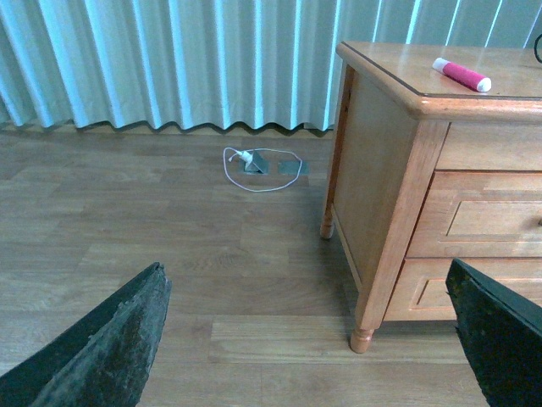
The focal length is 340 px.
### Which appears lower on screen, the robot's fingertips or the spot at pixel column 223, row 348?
the spot at pixel column 223, row 348

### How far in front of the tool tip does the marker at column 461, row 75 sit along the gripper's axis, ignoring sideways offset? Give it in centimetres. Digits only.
35.6

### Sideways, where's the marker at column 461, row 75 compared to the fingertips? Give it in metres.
0.225 right

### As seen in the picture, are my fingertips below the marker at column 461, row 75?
yes

